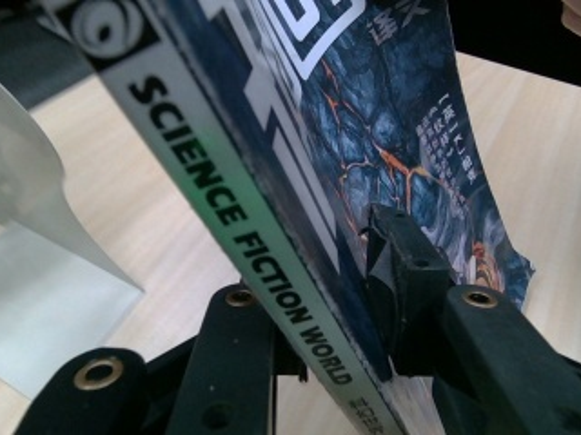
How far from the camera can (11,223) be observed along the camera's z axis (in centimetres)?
31.6

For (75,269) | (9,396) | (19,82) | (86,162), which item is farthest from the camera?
(19,82)

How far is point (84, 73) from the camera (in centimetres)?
163.9

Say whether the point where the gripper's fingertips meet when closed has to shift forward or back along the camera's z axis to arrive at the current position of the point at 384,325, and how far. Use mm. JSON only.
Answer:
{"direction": "back", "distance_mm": 31}

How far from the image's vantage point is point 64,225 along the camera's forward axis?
0.262 metres

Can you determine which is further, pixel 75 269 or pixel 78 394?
pixel 75 269

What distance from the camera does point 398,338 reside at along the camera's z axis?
0.078m

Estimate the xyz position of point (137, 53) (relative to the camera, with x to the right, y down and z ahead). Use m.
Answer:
(-0.015, -0.016, 0.039)

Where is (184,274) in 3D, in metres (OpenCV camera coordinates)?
(-0.075, 0.041, 0.283)

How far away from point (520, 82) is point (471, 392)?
1.503 feet

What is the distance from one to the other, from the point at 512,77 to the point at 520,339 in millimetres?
461

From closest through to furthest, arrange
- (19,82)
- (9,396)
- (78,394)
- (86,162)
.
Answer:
(78,394)
(9,396)
(86,162)
(19,82)

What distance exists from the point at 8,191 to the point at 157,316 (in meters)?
0.130

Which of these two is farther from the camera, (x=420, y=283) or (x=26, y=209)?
(x=26, y=209)

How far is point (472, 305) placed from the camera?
0.229 feet

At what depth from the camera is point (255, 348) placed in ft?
0.202

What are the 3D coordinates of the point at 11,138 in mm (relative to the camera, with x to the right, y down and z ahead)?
(-134, -38, 194)

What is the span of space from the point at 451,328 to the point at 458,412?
14 millimetres

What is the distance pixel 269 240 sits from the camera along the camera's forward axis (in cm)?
5.3

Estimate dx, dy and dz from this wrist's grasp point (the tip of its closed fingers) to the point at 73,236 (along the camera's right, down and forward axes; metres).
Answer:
(-0.159, 0.005, 0.156)

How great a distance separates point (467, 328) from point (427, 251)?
21 millimetres

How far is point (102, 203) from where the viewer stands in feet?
1.079

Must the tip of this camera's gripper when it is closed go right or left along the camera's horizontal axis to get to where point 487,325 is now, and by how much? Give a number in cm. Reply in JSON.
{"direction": "right", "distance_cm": 1.9}

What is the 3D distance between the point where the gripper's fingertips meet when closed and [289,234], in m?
0.062

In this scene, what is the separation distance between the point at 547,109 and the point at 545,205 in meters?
0.139

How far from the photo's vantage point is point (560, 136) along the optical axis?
365mm
